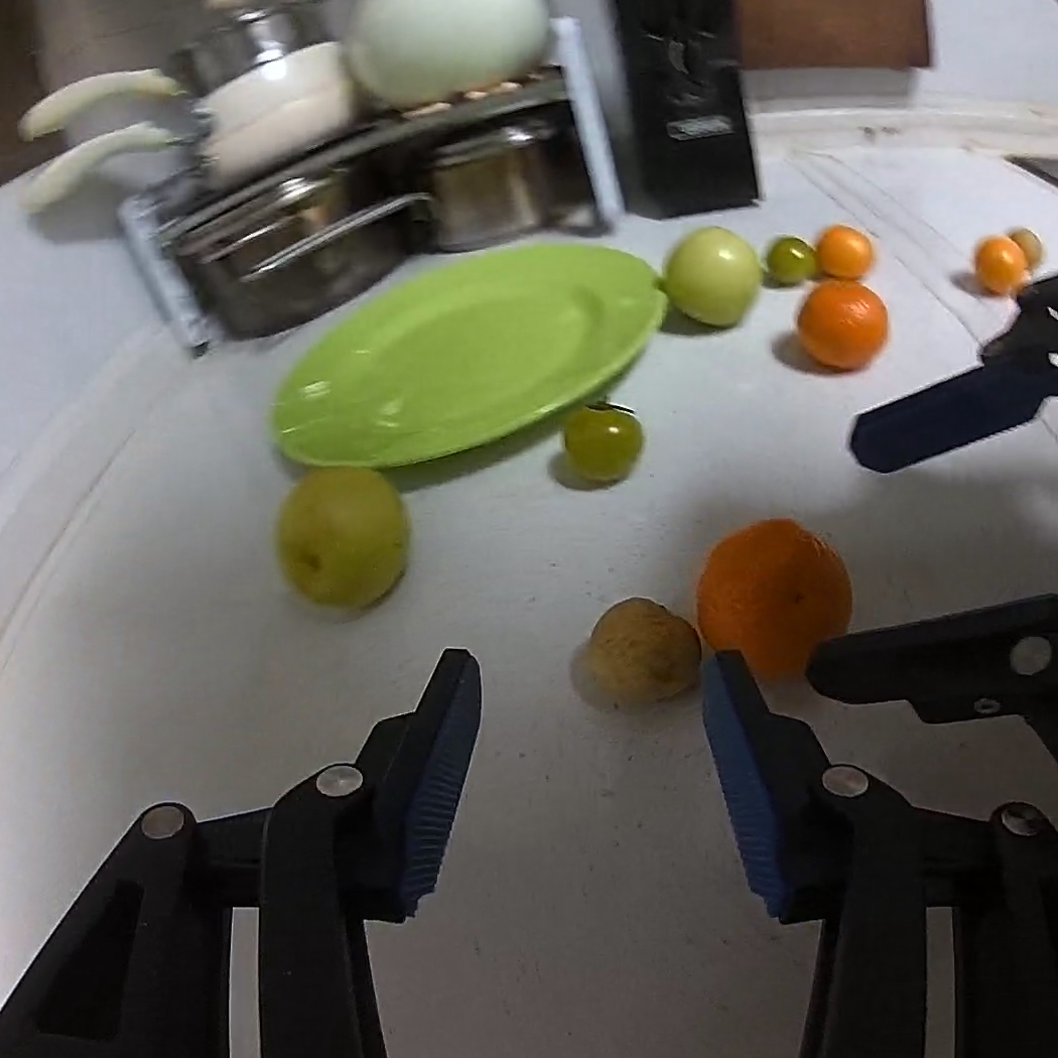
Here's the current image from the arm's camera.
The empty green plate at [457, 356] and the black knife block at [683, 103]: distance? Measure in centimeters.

25.7 cm

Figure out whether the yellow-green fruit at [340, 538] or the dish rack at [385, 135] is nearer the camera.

the yellow-green fruit

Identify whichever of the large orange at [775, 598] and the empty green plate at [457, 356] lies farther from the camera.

the empty green plate

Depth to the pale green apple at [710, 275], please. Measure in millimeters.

270 mm

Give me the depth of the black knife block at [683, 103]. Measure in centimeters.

37.7 cm

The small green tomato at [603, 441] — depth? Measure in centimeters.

21.8 cm

